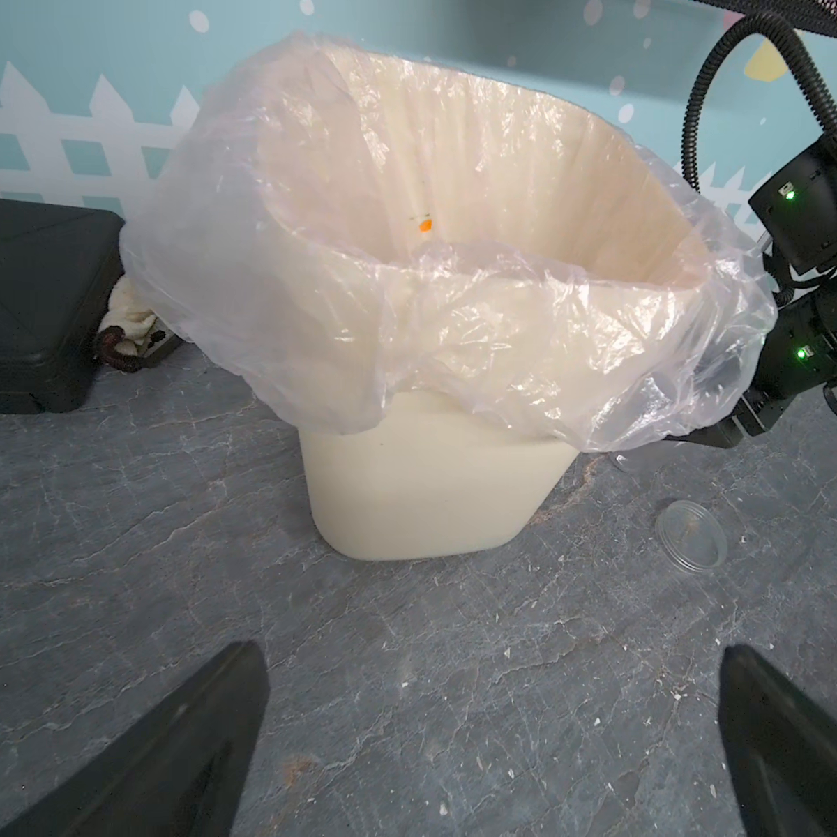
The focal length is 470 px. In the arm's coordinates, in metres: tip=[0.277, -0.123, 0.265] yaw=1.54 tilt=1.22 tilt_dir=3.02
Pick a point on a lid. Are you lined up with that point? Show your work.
Lid: at (688, 530)
Where the gripper would land if lowered vertically: (387, 798)
Gap right in the image ~ 0.261 m
Gap up in the image ~ 0.195 m
Image right, in the arm's axes = (cos(yaw), sin(yaw)) = (cos(1.54), sin(1.54)) = (0.031, 1.000)
Image up, in the arm's axes = (-sin(yaw), cos(yaw)) = (-1.000, 0.031)
Move = gap right * image right + gap up * image up = 0.261 * (0.031, 1.000) + 0.195 * (-1.000, 0.031) = (-0.187, 0.267) m
Target = tip + move = (0.277, -0.123) + (-0.187, 0.267) = (0.090, 0.144) m
Distance to move = sqrt((-0.187)**2 + 0.267**2) = 0.326 m
Lined up (within 0.02 m)? 0.326 >= 0.02, so no
